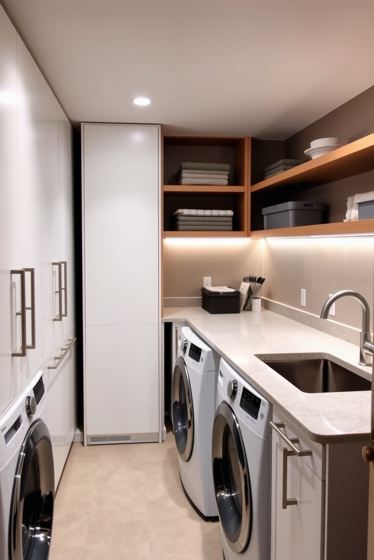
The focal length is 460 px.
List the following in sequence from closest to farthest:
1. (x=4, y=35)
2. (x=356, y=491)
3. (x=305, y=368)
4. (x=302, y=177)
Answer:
(x=356, y=491) → (x=4, y=35) → (x=305, y=368) → (x=302, y=177)

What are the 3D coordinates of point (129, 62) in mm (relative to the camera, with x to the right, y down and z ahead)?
(-263, -1002, 2094)

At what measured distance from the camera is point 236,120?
3.02 m

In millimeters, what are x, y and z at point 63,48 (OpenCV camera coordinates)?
(-531, -995, 1952)

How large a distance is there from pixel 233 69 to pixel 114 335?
193 cm

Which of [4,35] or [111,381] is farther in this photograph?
[111,381]

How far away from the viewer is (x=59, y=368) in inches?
104

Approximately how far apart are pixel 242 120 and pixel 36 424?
2.24m

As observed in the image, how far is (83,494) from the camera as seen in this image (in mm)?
2656

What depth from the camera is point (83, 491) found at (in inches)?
106

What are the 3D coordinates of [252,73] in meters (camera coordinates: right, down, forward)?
(0.32, -1.00, 2.21)

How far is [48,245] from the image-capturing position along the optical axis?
232cm

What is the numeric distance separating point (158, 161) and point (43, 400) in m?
1.87

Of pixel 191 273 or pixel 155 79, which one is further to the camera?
pixel 191 273

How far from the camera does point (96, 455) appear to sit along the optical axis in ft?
10.4

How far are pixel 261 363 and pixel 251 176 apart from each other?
210cm

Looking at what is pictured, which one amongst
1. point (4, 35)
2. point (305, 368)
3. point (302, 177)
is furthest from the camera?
point (302, 177)

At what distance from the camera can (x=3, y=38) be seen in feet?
5.16

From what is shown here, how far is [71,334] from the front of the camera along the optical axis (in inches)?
123

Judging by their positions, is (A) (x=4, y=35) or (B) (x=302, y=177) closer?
(A) (x=4, y=35)

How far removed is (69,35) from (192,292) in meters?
2.26

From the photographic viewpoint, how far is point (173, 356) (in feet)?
10.9

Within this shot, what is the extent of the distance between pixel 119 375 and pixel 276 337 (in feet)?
4.17
